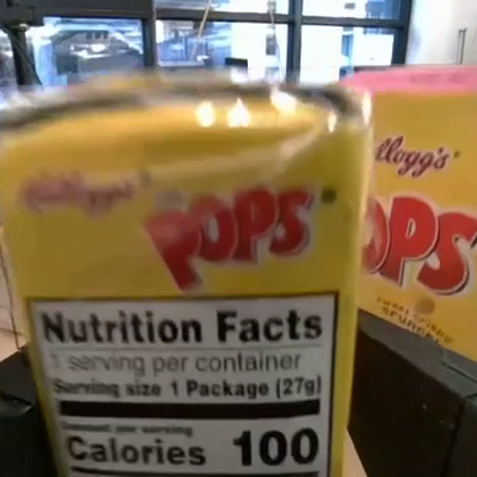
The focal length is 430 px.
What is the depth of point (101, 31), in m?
3.45
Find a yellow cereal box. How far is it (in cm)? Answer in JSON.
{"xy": [178, 184], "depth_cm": 5.2}
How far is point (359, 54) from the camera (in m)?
3.97
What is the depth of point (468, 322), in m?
0.12
